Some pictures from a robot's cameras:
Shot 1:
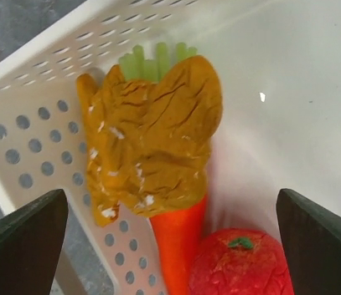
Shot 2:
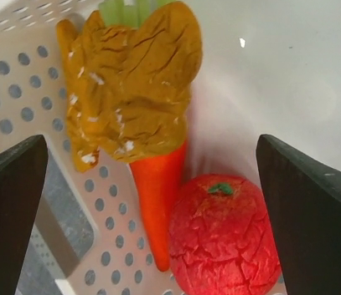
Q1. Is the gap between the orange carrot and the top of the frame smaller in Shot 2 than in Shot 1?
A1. Yes.

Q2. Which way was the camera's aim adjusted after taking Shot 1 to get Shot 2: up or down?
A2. Down.

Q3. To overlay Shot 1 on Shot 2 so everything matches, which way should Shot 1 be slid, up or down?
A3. Up.

